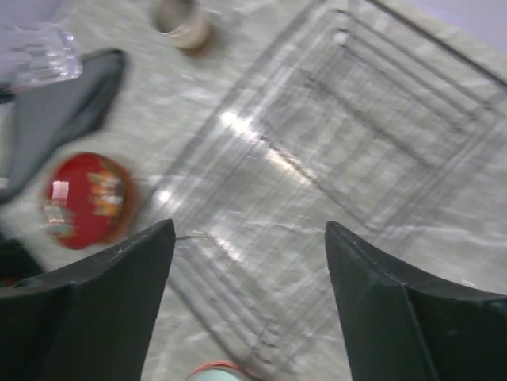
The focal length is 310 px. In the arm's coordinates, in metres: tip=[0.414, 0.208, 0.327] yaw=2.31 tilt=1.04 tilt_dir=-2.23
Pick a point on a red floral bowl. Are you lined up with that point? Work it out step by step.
Red floral bowl: pixel (90, 194)
Spot straight below the gripper: (320, 230)
Error right in the image ≈ -0.364 m
Error up in the image ≈ 0.057 m
Image right, in the arm's axes = (cos(yaw), sin(yaw)) = (cos(2.31), sin(2.31)) = (-0.674, 0.739)
Image up, in the arm's axes = (-sin(yaw), cos(yaw)) = (-0.739, -0.674)
Move = error right * image right + error up * image up = -0.364 * (-0.674, 0.739) + 0.057 * (-0.739, -0.674) = (0.203, -0.307) m
Goal = tip + move = (0.414, 0.208) + (0.203, -0.307) = (0.617, -0.099) m
Distance to move = sqrt(0.203^2 + (-0.307)^2) = 0.368 m
Lined up (within 0.02 m)? 0.368 >= 0.02, so no
